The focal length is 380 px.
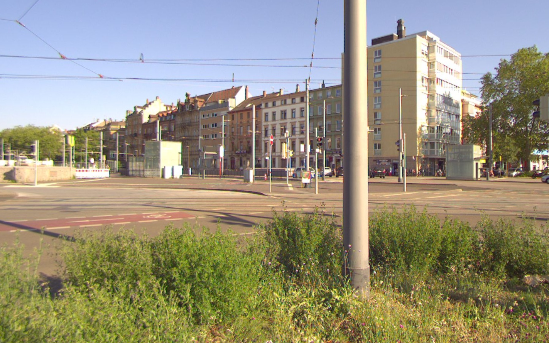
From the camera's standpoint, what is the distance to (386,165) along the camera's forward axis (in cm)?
6551

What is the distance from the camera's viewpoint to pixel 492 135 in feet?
188

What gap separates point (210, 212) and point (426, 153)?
5998 cm

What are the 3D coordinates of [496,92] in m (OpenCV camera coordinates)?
(37.47, -12.80, 60.76)

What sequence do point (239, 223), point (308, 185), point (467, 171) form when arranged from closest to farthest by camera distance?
point (239, 223) → point (308, 185) → point (467, 171)

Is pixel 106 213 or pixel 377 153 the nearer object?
pixel 106 213

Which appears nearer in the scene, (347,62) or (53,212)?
(347,62)

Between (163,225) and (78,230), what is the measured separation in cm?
183

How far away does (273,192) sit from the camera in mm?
20262

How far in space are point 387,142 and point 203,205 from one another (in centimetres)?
5588

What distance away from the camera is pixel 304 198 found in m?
17.2

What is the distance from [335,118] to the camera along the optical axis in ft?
249

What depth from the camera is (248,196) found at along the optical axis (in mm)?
17841

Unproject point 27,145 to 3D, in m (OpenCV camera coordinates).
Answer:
(-19.43, -2.03, 31.78)

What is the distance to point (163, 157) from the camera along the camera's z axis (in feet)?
149

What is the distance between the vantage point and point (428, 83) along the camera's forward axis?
210 feet

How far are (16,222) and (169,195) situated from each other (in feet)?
28.4

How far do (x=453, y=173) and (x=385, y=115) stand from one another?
2181 centimetres

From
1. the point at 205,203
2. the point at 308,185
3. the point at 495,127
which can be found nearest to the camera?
the point at 205,203

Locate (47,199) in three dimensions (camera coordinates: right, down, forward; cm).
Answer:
(-967, 111, 1721)

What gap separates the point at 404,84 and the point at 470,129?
42.4ft

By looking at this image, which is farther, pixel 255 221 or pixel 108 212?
pixel 108 212

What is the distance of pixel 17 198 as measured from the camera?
1760 cm
